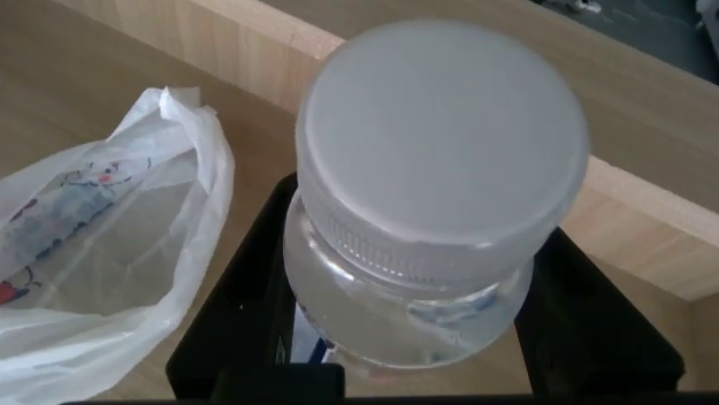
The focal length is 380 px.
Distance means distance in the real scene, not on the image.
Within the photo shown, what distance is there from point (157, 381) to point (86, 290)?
120 millimetres

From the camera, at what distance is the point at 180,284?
33.5 centimetres

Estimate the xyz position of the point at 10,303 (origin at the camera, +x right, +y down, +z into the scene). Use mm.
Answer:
(-331, 96, 354)

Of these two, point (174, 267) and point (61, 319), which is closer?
point (61, 319)

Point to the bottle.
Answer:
(396,307)

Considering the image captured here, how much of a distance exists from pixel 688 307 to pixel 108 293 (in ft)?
2.086

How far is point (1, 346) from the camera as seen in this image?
0.263 metres

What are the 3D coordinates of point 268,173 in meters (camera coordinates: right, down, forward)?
(-0.110, -0.036, 0.455)

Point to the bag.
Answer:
[98, 261]

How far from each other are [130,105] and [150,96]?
0.062 m

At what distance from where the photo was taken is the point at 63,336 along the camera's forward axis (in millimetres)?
281

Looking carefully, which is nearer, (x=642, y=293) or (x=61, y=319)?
(x=61, y=319)

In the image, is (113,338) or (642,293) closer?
(113,338)

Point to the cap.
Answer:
(442, 134)

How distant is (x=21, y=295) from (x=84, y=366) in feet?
0.398

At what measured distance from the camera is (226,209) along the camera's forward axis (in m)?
0.386

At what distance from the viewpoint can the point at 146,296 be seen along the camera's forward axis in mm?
386

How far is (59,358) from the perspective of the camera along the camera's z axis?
11.15 inches

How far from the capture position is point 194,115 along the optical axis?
0.413 meters

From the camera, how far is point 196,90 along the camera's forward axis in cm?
43.4
